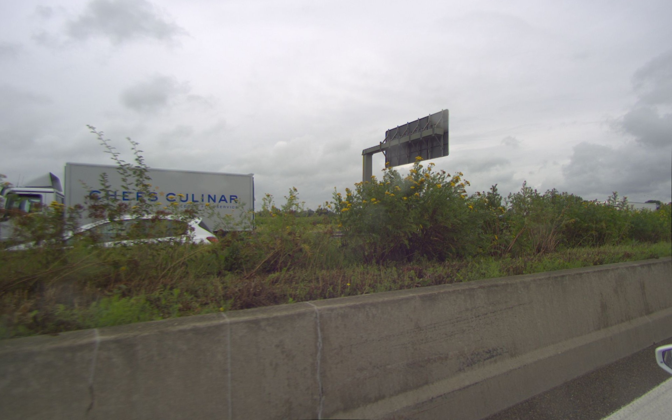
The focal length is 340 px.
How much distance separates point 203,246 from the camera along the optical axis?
3398 millimetres

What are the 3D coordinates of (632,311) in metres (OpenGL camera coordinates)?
(3.53, -1.15, -4.14)

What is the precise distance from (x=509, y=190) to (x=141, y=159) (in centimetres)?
597

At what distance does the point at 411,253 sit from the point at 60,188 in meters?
12.9

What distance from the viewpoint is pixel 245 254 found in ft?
11.6

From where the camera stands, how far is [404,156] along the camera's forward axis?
26073 millimetres

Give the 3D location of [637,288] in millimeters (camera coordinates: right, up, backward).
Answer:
(3731, -913, -4296)

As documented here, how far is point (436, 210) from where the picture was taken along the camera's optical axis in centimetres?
472

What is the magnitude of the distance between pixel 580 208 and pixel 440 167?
4139mm

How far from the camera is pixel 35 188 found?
11.7 meters

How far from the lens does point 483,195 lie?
18.9 feet

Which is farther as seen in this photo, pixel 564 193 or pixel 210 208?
pixel 564 193

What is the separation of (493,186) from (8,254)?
6.05 meters

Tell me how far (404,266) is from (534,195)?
4.07m

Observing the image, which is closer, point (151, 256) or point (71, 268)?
point (71, 268)

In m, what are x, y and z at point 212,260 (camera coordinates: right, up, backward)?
(-1.27, -0.46, -3.48)

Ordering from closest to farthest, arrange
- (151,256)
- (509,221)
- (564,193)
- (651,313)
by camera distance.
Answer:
(151,256)
(651,313)
(509,221)
(564,193)

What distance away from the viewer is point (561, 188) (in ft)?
23.1

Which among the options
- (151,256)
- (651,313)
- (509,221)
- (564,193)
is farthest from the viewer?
(564,193)

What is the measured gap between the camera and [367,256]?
4331 millimetres

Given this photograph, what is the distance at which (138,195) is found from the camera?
134 inches

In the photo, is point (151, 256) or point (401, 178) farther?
point (401, 178)

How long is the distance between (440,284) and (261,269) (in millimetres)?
1859
